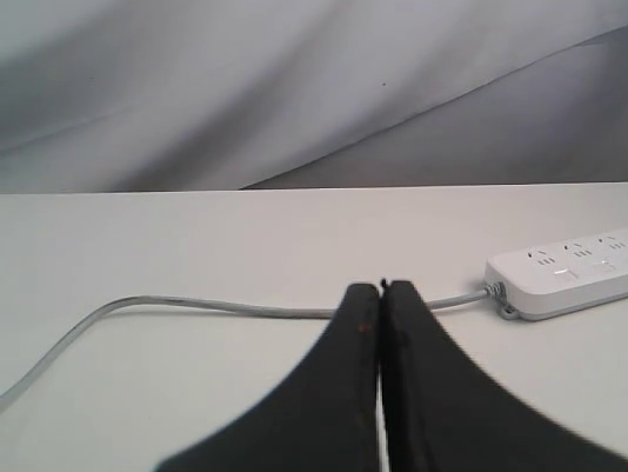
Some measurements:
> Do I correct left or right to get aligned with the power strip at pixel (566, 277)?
It's right for the power strip at pixel (566, 277).
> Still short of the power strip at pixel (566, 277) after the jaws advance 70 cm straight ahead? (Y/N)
N.
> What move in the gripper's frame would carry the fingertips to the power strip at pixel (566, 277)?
Shift 16.2 cm to the right, 17.0 cm down and 34.0 cm forward.
